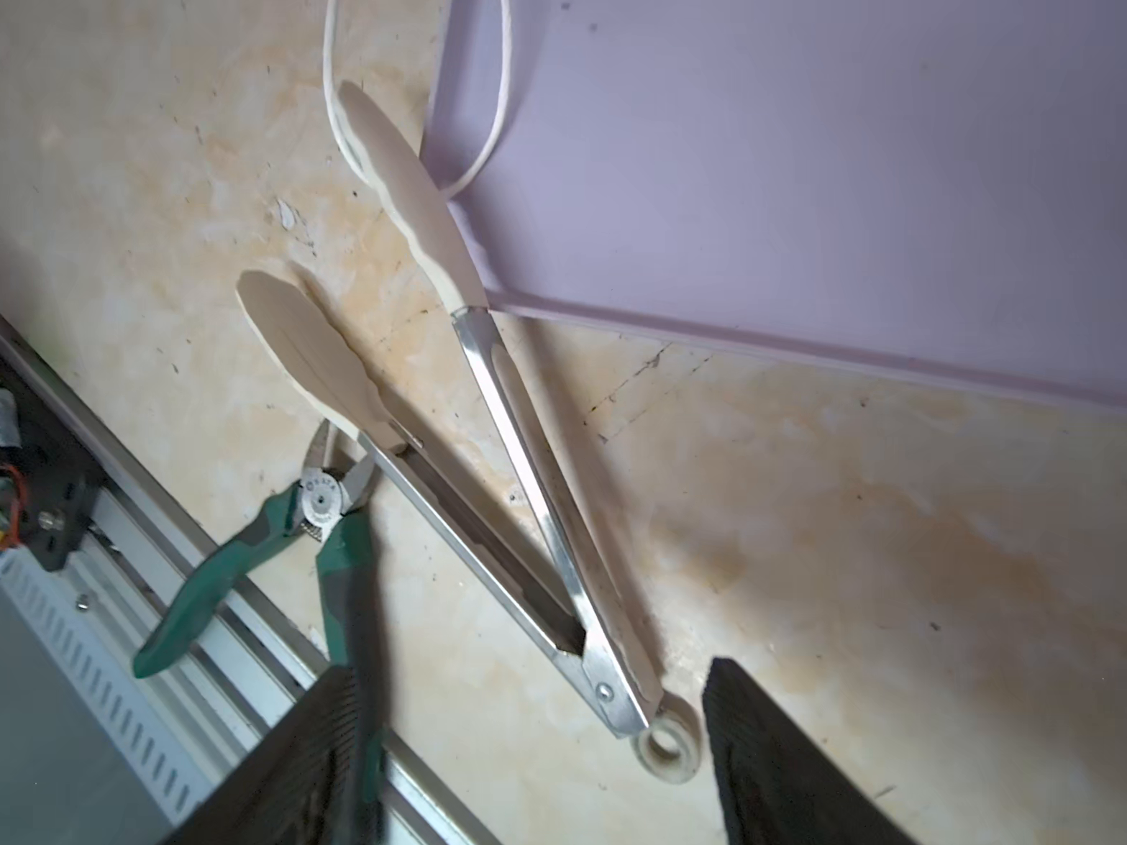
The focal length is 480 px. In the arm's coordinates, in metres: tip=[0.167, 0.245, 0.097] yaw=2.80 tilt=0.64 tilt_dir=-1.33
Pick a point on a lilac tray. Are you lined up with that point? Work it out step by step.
Lilac tray: pixel (892, 187)
Going straight down, the gripper lands at: (595, 603)
Gap right in the picture ≈ 0.087 m
Gap up in the picture ≈ 0.117 m
Picture right, in the arm's axes = (cos(yaw), sin(yaw)) = (cos(2.80), sin(2.80)) = (-0.942, 0.335)
Picture up, in the arm's axes = (-sin(yaw), cos(yaw)) = (-0.335, -0.942)
Move = gap right * picture right + gap up * picture up = 0.087 * (-0.942, 0.335) + 0.117 * (-0.335, -0.942) = (-0.121, -0.081) m
Goal = tip + move = (0.167, 0.245) + (-0.121, -0.081) = (0.046, 0.164) m
Distance to move = sqrt((-0.121)^2 + (-0.081)^2) = 0.146 m
Lined up (within 0.02 m)? 0.146 >= 0.02, so no
